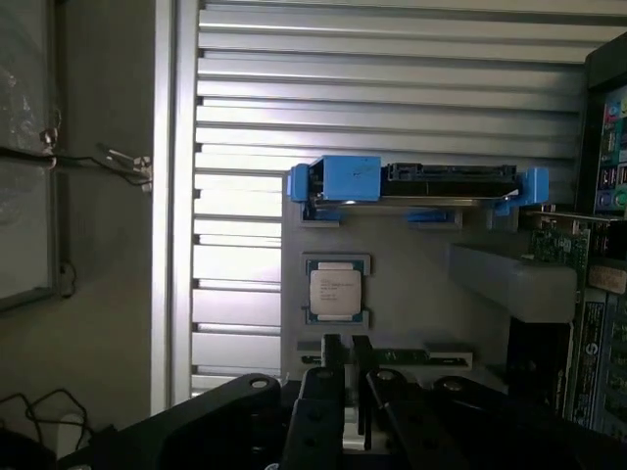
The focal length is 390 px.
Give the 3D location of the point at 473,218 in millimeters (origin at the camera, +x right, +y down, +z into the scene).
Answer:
(137, -18, 326)

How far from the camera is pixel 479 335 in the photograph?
332 mm

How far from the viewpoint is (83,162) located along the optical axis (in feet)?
1.801

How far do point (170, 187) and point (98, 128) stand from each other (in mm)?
978

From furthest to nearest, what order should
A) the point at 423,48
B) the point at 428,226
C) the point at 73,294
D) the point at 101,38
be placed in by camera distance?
the point at 73,294
the point at 101,38
the point at 423,48
the point at 428,226

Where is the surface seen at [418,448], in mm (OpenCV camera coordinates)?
(20, 40, 72)

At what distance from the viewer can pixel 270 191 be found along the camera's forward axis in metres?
0.335

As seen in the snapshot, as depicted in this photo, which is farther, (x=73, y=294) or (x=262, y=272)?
(x=73, y=294)

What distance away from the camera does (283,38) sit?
0.325 meters

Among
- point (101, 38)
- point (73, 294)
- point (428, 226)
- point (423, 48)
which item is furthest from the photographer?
point (73, 294)

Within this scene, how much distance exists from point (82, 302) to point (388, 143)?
119.3 centimetres

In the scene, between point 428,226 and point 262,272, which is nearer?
point 428,226

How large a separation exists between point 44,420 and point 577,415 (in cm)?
147.2

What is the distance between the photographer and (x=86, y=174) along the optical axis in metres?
1.157

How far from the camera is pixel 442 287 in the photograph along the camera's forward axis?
0.331 metres

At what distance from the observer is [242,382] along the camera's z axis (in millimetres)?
104

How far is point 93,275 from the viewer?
118.2cm

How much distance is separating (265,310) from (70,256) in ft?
3.599

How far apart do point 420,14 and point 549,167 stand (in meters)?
0.171

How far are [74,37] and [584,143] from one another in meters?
1.324

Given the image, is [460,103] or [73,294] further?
[73,294]

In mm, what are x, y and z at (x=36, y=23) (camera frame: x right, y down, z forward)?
(-750, -589, 1037)

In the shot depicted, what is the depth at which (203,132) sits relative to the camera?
1.093 ft
